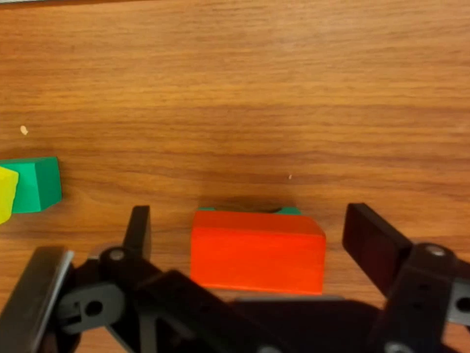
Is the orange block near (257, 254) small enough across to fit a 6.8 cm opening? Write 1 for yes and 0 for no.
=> 1
